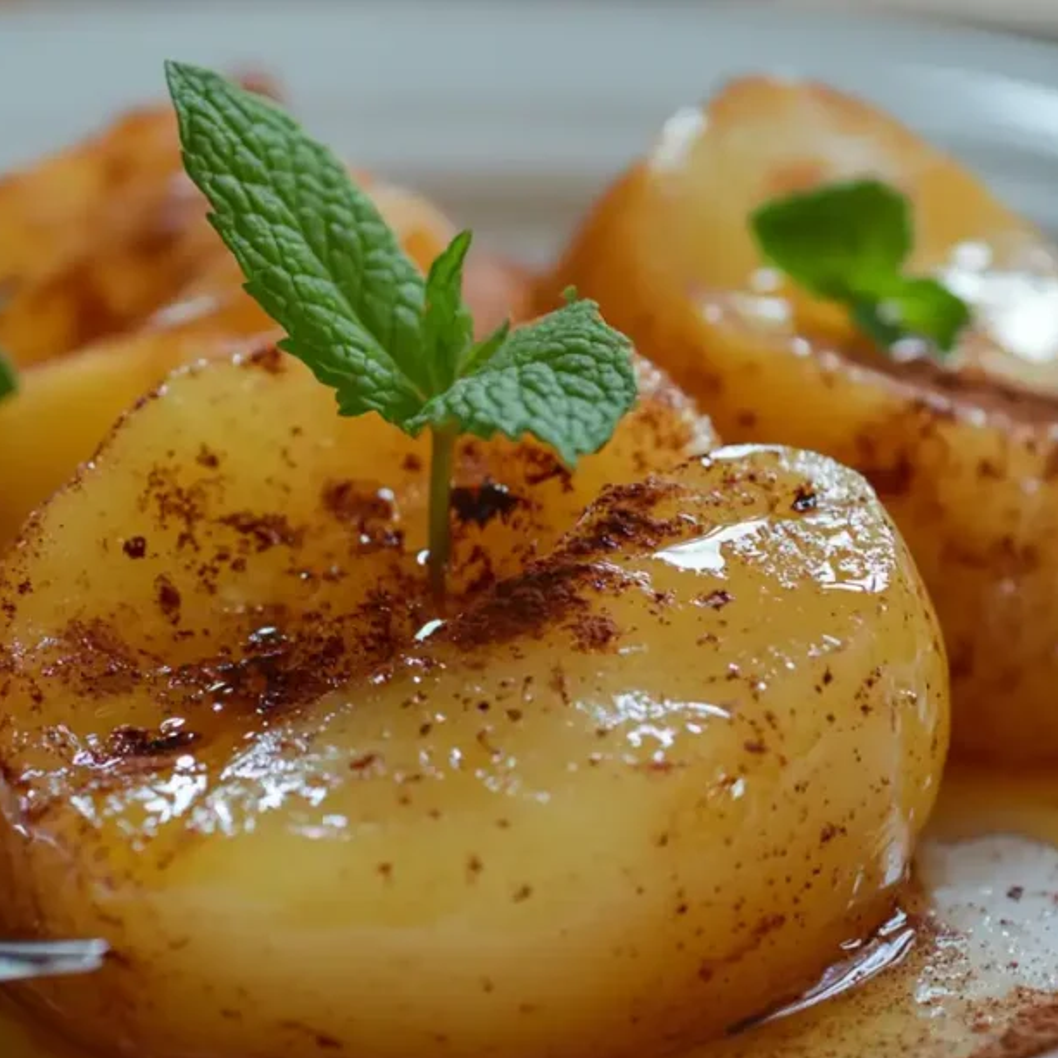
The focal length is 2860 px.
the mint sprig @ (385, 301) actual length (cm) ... 4.0
